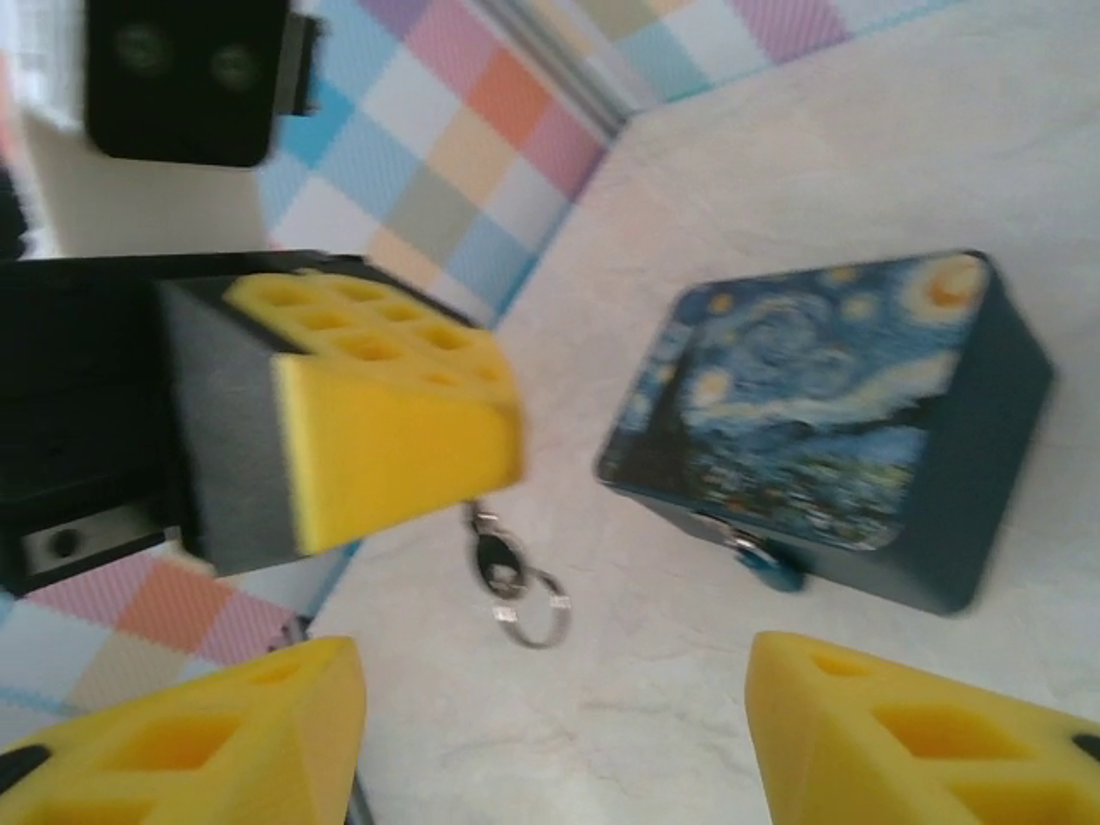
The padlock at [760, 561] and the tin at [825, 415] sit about 81 mm from each other.
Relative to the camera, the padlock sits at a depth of 314 mm.
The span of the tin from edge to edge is 182 mm.
